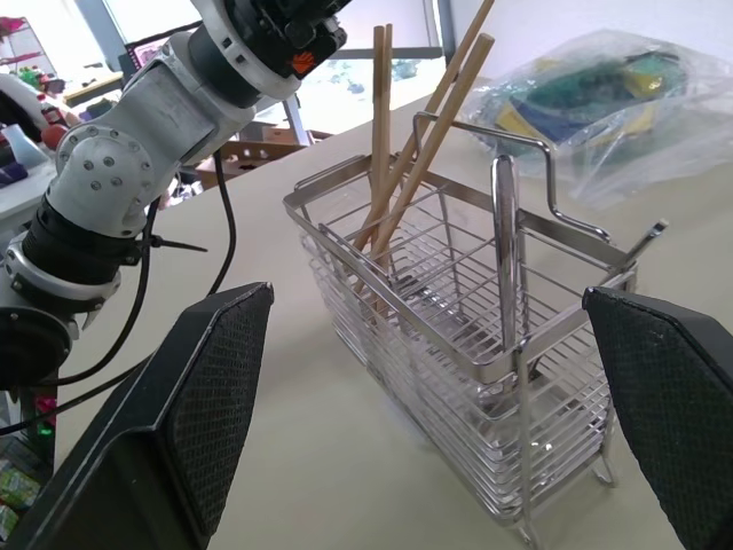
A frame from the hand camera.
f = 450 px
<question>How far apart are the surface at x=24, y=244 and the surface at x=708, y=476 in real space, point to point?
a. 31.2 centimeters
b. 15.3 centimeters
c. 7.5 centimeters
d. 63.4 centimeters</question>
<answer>a</answer>
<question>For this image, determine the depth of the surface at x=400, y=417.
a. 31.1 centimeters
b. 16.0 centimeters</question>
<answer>a</answer>
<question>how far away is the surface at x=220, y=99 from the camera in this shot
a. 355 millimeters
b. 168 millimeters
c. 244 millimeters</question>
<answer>c</answer>
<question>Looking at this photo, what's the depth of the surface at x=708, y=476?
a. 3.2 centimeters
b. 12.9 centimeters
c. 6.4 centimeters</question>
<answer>c</answer>
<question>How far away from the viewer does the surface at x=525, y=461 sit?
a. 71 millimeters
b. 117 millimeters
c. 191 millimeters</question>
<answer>c</answer>
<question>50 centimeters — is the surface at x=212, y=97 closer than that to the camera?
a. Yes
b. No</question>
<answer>a</answer>
